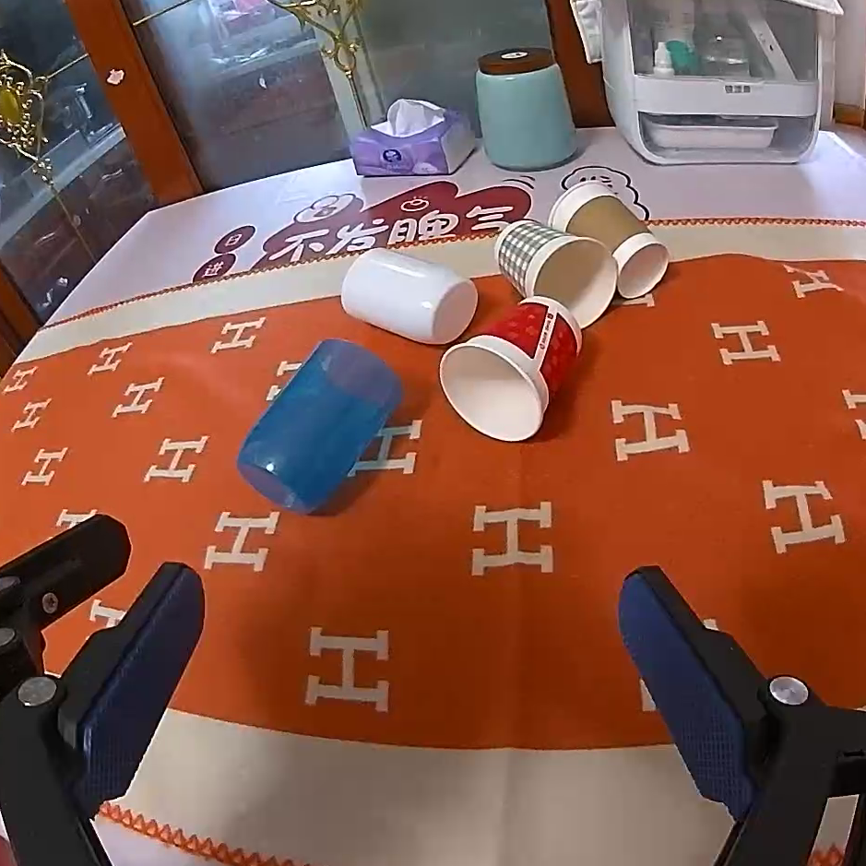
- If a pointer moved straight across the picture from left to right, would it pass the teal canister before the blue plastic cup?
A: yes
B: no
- B: no
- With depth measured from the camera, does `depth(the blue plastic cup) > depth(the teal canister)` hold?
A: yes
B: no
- B: no
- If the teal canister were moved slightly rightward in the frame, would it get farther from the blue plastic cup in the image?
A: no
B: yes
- B: yes
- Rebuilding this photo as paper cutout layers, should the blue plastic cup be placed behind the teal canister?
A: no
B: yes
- A: no
